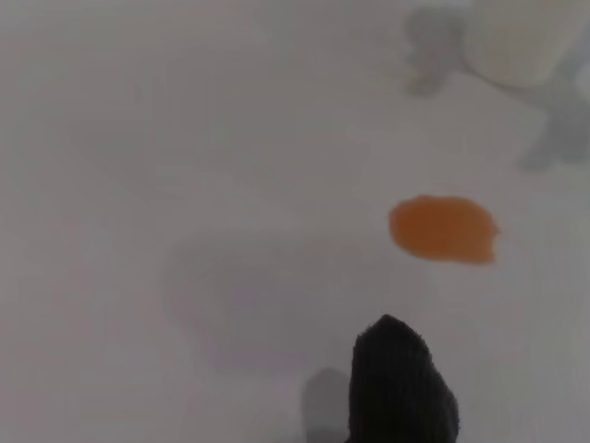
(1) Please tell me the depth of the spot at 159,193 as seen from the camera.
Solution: about 11.4 in
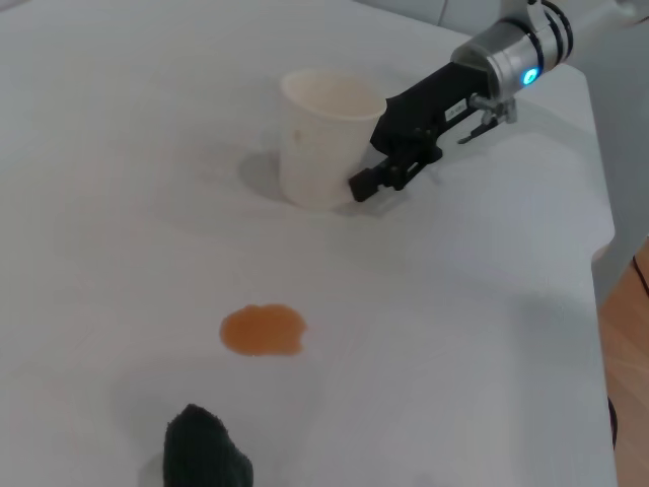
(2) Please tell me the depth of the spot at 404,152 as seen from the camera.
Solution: about 17.0 in
